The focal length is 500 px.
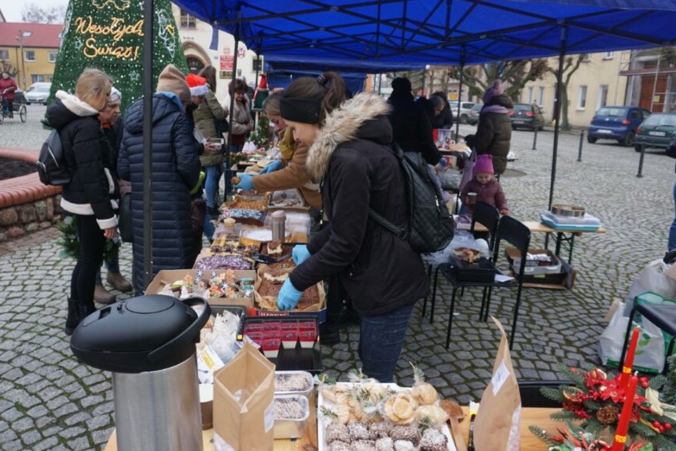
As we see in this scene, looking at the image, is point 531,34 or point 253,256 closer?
point 253,256

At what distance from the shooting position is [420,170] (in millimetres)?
2196

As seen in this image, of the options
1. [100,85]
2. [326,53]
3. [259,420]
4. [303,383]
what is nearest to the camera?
[259,420]

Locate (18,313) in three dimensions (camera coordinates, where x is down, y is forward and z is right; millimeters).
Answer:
(723, 4088, -2629)

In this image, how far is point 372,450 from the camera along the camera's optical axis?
58.8 inches

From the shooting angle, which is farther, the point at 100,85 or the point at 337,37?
the point at 337,37

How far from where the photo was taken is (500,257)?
6.05m

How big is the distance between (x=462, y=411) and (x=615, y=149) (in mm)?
20194

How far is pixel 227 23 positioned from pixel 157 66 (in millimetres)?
6458

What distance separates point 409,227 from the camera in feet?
6.97

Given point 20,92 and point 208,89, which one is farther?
point 20,92

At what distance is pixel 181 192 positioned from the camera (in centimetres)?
343

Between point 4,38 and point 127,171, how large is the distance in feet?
233

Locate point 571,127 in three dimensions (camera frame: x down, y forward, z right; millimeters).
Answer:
(-5885, 30285, 13908)

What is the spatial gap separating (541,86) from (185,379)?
3975 centimetres

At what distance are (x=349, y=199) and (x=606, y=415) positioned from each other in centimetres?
110

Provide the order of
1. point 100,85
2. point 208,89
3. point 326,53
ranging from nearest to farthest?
point 100,85
point 208,89
point 326,53

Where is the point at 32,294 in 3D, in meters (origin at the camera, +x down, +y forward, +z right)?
(0.61, 4.42, -2.72)

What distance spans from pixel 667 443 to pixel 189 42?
27.5 meters

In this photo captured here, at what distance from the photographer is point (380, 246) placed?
2.11m

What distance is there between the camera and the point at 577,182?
37.8ft

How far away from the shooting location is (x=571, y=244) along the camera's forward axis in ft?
17.6

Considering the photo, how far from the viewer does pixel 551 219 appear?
16.9 ft
